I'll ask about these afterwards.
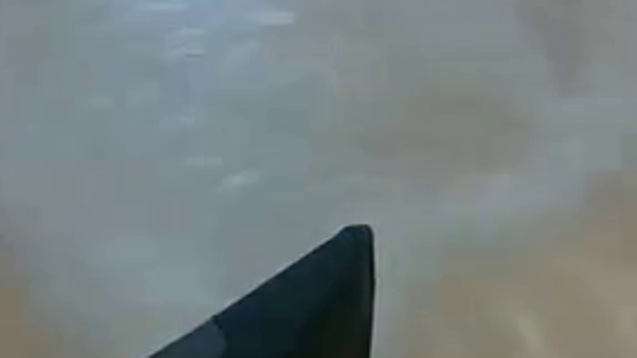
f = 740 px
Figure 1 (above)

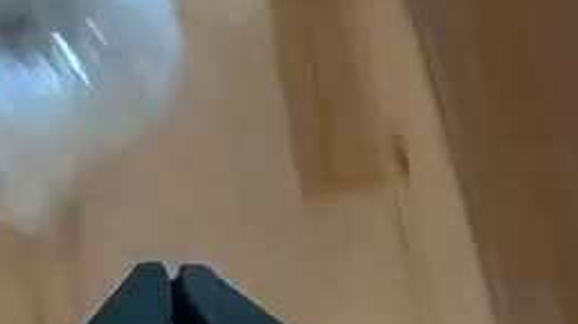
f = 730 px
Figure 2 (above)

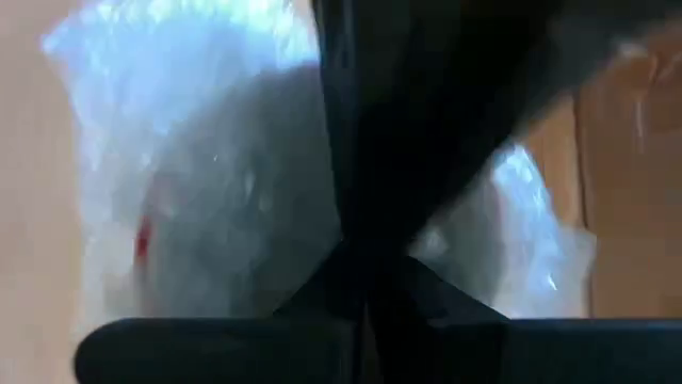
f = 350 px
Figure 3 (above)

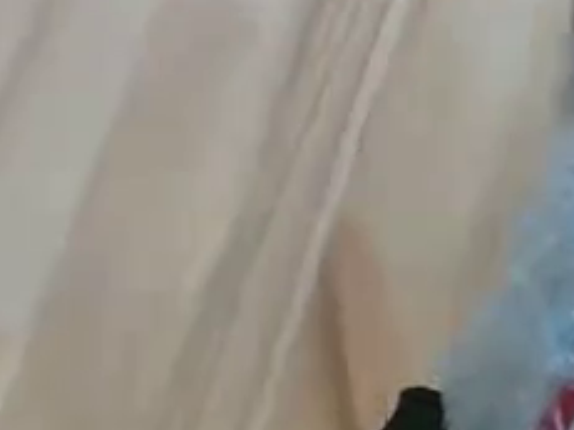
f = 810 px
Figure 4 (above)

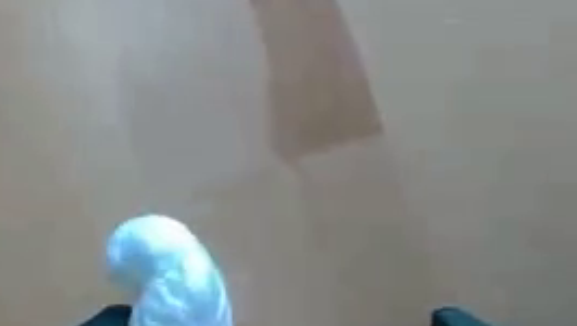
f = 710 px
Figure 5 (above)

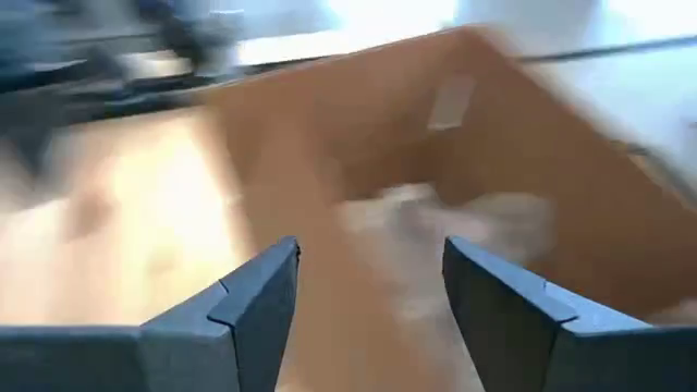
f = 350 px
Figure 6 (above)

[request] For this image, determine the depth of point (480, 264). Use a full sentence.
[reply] The distance from the camera to point (480, 264) comes out to 8.4 cm.
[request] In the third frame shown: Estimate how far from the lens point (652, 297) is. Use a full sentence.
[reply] The camera is separated from point (652, 297) by 16.9 cm.
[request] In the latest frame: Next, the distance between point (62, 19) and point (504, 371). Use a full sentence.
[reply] In the real scene, point (62, 19) and point (504, 371) are separated by 34.1 cm, point to point.
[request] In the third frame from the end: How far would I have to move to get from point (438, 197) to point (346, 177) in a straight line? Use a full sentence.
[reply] A straight line from point (438, 197) to point (346, 177) would be 3.7 cm long.
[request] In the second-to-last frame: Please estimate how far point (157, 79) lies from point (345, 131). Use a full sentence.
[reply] The real-world distance between point (157, 79) and point (345, 131) is approximately 3.6 cm.
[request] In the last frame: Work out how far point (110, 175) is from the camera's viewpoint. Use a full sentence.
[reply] Looking through the camera, point (110, 175) is about 51.7 cm away.
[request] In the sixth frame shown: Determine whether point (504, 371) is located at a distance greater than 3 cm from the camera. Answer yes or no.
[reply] yes
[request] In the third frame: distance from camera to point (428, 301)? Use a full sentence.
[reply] From where the picture was taken, point (428, 301) is about 6.3 cm away.
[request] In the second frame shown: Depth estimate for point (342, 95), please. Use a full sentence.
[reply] Along the camera's viewing axis, point (342, 95) is 27.5 cm out.
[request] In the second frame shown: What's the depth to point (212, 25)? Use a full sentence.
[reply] Point (212, 25) appears at a camera distance of 26.4 cm.
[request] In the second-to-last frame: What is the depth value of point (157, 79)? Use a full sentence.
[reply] The camera is separated from point (157, 79) by 12.8 cm.
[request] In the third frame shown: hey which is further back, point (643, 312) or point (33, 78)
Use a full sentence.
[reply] Seen from the camera, of point (643, 312) and point (33, 78) the further one is point (643, 312).
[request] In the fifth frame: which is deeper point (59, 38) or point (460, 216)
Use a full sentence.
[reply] In terms of distance to the camera, between point (59, 38) and point (460, 216) the larger belongs to point (59, 38).
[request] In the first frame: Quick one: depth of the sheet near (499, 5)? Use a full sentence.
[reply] The image puts the sheet near (499, 5) at a depth of 17.2 cm.
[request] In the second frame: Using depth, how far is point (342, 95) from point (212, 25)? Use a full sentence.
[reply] distance from point (342, 95) to point (212, 25) is roughly 5.3 cm
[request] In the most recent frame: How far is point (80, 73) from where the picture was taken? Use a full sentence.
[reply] The camera sees point (80, 73) at a depth of 26.1 cm.
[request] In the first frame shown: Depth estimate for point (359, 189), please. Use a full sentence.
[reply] Point (359, 189) is at a depth of 19.3 cm.
